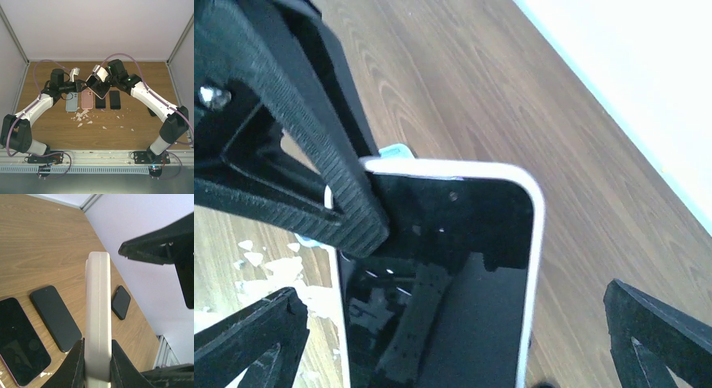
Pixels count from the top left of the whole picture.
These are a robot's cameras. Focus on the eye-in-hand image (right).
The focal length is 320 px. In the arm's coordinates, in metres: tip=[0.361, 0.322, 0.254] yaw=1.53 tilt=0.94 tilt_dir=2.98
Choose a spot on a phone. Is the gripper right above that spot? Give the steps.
Phone: at (437, 274)
Where the gripper would land: (446, 312)
Offset right in the image ≈ -0.004 m
Offset up in the image ≈ 0.012 m
Image right, in the arm's axes = (cos(yaw), sin(yaw)) = (cos(1.53), sin(1.53)) = (0.041, 0.999)
Image up, in the arm's axes = (-sin(yaw), cos(yaw)) = (-0.999, 0.041)
Move = offset right * image right + offset up * image up = -0.004 * (0.041, 0.999) + 0.012 * (-0.999, 0.041) = (-0.012, -0.004) m
Target = tip + move = (0.361, 0.322) + (-0.012, -0.004) = (0.349, 0.318) m
Distance to move = sqrt((-0.012)^2 + (-0.004)^2) = 0.013 m
Lined up (within 0.02 m)? 0.013 < 0.02, so yes
